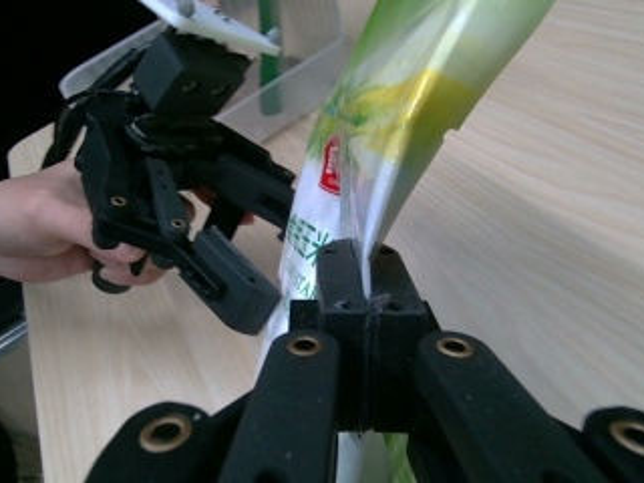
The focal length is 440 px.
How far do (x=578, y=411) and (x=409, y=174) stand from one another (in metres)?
0.173

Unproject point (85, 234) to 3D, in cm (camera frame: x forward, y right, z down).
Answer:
(21.8, -12.0, -0.4)

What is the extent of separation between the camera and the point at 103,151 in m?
0.180

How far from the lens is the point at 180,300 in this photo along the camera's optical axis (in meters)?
0.309

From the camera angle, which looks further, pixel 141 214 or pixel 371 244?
pixel 141 214

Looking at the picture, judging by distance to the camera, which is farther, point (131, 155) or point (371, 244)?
point (131, 155)

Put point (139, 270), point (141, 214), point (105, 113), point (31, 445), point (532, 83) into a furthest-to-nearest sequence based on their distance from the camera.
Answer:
point (31, 445) → point (532, 83) → point (139, 270) → point (105, 113) → point (141, 214)

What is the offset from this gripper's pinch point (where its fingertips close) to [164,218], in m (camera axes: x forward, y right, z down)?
(0.056, -0.067, -0.016)

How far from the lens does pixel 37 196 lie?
225 millimetres

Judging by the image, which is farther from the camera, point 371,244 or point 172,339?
point 172,339

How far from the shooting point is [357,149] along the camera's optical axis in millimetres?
106

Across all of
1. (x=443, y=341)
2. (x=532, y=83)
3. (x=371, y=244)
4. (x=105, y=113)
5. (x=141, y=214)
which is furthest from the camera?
(x=532, y=83)

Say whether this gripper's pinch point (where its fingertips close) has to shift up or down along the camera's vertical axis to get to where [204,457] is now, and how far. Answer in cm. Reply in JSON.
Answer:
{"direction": "down", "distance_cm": 2.0}

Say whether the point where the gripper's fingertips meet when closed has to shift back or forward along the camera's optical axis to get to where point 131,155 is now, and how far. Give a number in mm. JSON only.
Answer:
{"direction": "forward", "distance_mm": 82}

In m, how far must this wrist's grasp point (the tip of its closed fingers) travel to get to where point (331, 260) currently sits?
0.018

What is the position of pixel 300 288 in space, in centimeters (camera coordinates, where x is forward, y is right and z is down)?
(15.1, -0.7, 1.6)

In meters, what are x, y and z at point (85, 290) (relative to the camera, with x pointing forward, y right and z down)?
(0.342, -0.188, 0.039)

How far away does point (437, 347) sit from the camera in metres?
0.070

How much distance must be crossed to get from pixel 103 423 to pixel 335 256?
0.787 ft

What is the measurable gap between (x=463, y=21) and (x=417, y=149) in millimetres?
24

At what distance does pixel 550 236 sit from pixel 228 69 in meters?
0.203

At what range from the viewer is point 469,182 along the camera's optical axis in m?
0.304

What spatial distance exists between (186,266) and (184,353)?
133mm

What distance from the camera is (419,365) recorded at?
0.069 meters

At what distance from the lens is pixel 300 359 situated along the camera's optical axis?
6.6cm

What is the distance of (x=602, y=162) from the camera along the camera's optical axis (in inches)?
11.23

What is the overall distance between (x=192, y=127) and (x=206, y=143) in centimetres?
1.1
